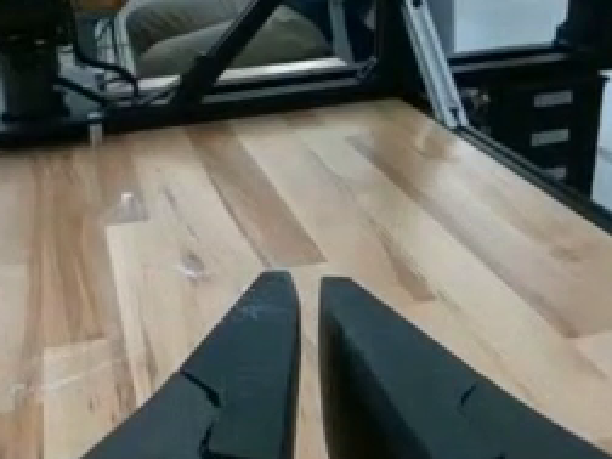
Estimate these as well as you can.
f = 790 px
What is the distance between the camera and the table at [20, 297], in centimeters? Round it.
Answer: 47 centimeters.
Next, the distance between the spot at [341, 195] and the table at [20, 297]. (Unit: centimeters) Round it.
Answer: 24 centimeters.
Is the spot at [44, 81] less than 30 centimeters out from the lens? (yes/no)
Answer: No.
